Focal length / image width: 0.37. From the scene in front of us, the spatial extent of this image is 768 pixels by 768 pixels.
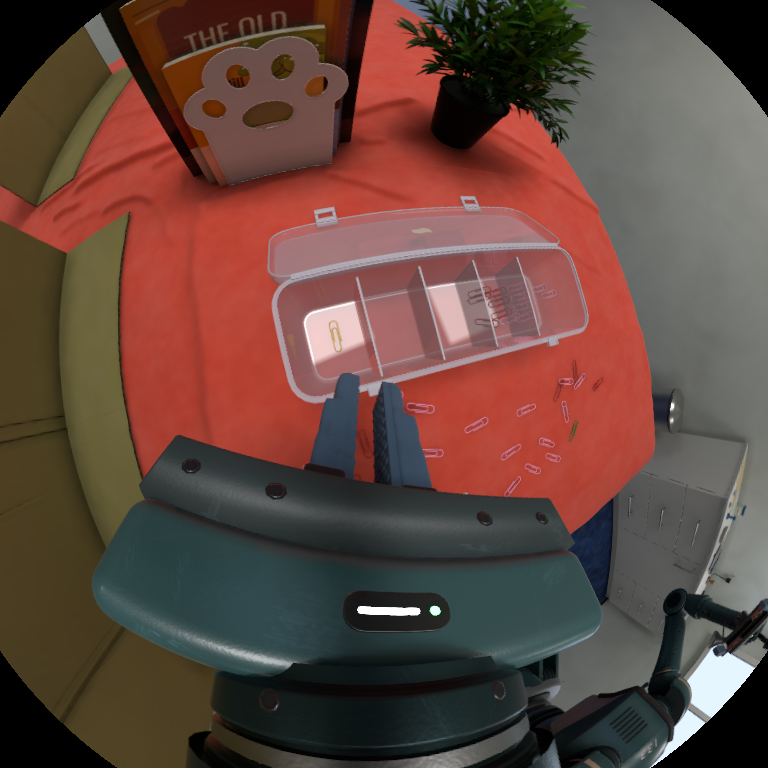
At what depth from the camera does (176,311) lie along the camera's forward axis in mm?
211

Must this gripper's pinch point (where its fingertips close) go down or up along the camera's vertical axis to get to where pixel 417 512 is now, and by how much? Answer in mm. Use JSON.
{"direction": "down", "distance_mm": 24}

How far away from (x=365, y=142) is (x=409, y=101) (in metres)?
0.121

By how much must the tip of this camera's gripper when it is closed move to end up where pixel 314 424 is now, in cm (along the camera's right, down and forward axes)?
(-5.1, 3.0, 8.6)

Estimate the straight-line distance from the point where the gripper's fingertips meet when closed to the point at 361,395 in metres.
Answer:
0.093

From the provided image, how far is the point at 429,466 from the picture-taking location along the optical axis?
258mm

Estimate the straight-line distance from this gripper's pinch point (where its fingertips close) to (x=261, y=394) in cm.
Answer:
12.2

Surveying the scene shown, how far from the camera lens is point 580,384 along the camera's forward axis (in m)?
0.290

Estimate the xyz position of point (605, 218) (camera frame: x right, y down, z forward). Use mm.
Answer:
(1283, -959, 1073)

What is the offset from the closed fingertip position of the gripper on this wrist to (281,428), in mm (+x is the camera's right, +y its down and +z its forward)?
(-80, 33, 81)

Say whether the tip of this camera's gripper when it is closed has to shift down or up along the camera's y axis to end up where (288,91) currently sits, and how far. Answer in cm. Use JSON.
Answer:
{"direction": "up", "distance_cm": 22.8}

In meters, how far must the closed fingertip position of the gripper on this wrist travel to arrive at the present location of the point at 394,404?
0.028

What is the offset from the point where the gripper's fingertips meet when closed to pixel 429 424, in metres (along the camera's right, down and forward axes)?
(0.051, 0.032, 0.104)

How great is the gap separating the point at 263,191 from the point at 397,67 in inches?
13.13

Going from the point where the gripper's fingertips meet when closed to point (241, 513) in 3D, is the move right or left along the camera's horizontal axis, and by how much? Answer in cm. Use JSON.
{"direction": "left", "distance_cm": 1.8}

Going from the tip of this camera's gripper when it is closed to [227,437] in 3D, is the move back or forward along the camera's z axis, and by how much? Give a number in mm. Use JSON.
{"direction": "forward", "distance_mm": 61}

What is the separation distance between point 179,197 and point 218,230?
0.088m

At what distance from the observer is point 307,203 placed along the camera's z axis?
23.0cm

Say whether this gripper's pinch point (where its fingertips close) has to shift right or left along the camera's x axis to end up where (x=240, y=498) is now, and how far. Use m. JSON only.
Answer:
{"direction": "left", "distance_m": 0.020}

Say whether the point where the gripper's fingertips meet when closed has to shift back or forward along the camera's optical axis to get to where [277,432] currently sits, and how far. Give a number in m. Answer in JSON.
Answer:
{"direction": "forward", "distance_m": 0.080}
